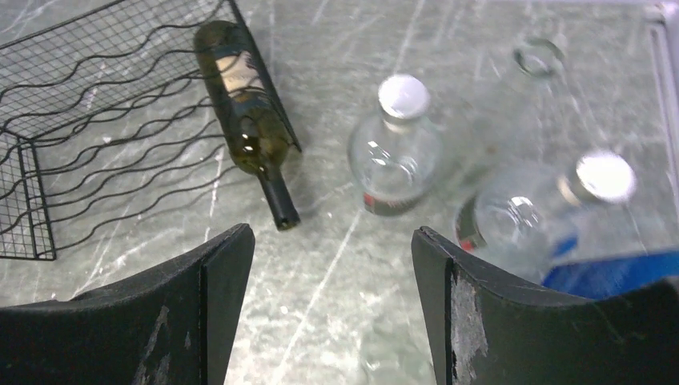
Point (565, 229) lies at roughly 28.7cm from the camera.
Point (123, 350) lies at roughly 6.4cm from the camera.
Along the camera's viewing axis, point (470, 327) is 8.0cm out.
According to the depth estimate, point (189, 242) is 46.1cm from the camera.
